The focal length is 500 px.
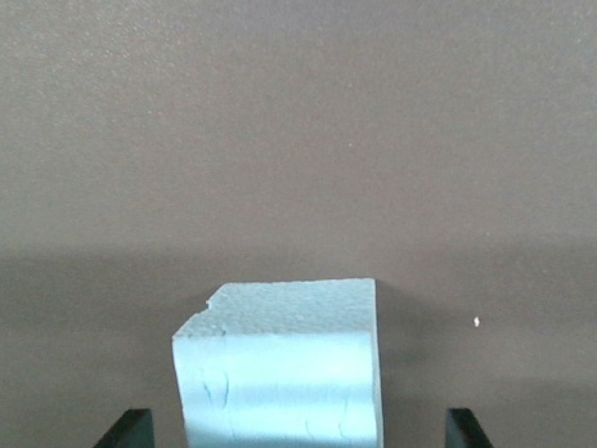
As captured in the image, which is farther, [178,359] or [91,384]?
[91,384]

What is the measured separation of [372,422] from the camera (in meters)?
0.124

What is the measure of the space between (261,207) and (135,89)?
0.063 meters

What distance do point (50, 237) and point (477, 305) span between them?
0.555 feet

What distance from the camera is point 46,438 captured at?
21.5 centimetres

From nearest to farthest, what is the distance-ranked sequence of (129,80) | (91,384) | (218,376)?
(218,376) → (129,80) → (91,384)

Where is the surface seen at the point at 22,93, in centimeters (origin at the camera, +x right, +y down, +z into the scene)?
(-10.4, -4.9, 19.4)

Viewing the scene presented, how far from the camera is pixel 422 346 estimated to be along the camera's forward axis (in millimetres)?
190

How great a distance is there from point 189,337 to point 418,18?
0.428 feet

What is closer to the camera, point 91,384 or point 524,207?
point 524,207

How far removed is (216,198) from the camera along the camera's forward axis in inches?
7.53

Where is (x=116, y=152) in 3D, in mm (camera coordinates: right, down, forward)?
(-69, -27, 193)

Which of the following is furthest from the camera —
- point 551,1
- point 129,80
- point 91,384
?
point 91,384

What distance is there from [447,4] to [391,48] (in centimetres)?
2.3

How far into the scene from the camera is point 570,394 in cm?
18.6

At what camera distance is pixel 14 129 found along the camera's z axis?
0.645ft

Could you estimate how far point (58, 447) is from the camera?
8.47 inches

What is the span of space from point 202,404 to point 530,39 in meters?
0.158

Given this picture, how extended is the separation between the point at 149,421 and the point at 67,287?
0.080m

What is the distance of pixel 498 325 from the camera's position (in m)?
0.186

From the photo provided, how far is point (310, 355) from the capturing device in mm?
124

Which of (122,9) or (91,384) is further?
(91,384)

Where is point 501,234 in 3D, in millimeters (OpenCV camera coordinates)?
(75, 4, 181)
